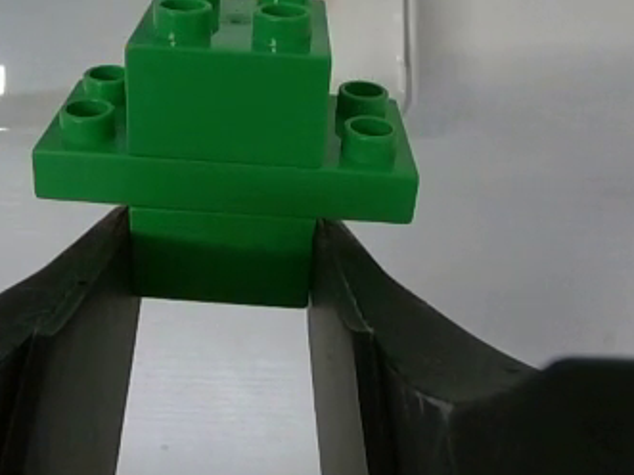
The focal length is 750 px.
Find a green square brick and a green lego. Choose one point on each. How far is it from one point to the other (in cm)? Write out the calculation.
Green square brick: pixel (242, 98), depth: about 11.7 cm
Green lego: pixel (221, 136), depth: about 11.9 cm
Offset in the image plane: about 0.7 cm
Depth offset = 11.9 - 11.7 = 0.2 cm
Total distance = sqrt(offset in the image plane^2 + depth offset^2) = sqrt(0.7^2 + 0.2^2) = 0.7 cm
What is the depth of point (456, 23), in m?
0.306
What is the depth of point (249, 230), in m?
0.126
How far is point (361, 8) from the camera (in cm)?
30.8
